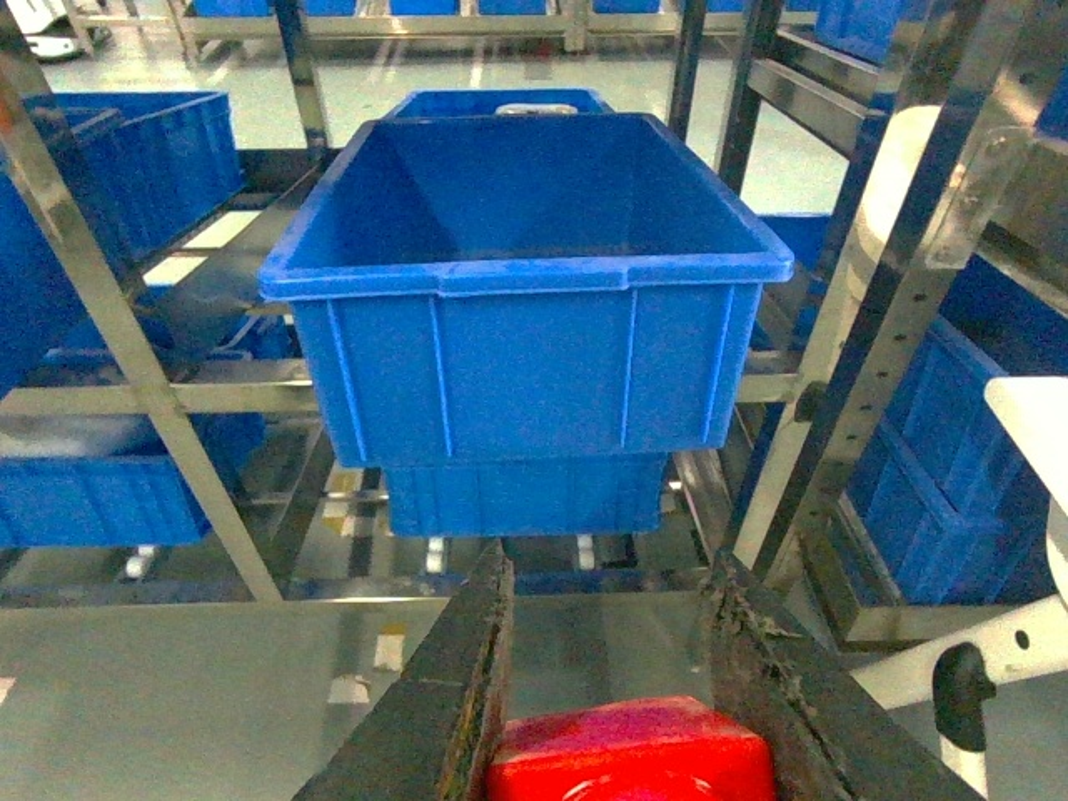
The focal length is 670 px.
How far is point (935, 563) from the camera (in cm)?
79.1
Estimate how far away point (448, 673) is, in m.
0.071
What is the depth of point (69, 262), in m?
0.547
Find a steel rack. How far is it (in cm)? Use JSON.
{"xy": [142, 367], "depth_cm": 62.6}
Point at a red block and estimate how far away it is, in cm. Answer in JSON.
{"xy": [629, 755], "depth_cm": 7.2}
